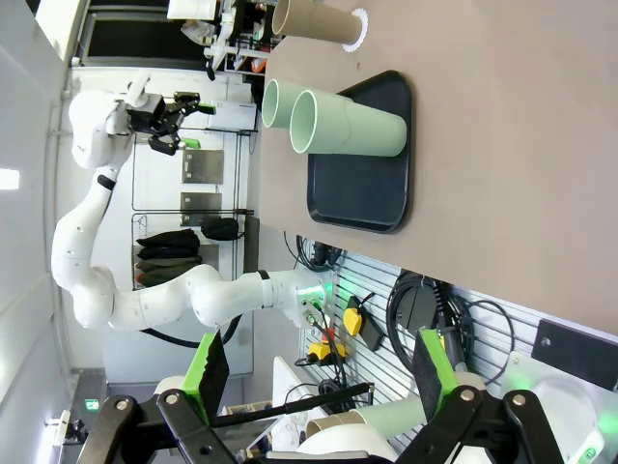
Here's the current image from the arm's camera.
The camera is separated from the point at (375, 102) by 0.560 metres.
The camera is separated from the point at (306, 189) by 0.823 metres.
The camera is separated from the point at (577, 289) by 0.266 metres.
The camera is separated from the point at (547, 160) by 0.294 metres.
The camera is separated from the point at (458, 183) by 0.413 metres.
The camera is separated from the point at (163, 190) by 3.879 metres.
